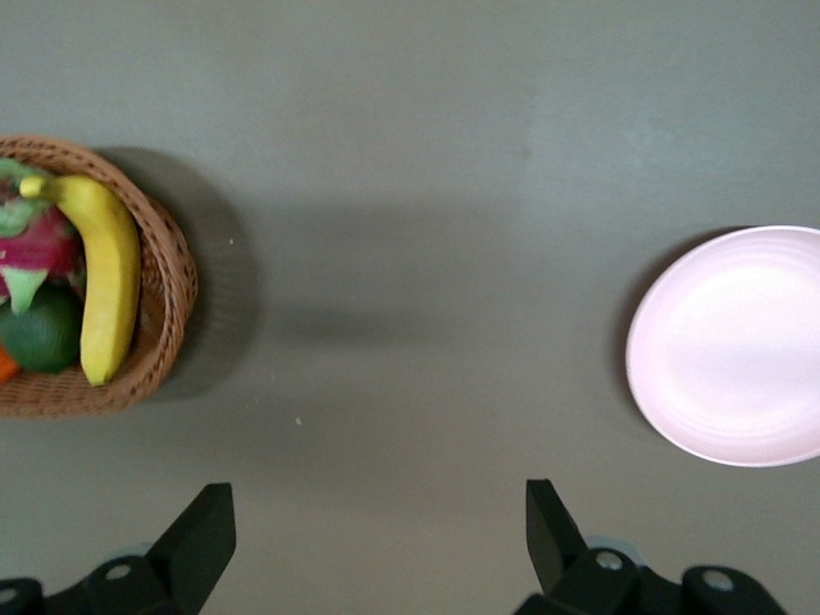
If the banana slid straight toward the gripper, which way would it move across this image, left or right?
a. left b. right
b. right
If the gripper closed right now aiming at the green fruit at (41,338), on which side of the green fruit at (41,338), from the camera's view, would the gripper close, right or left?
a. right b. left
a. right
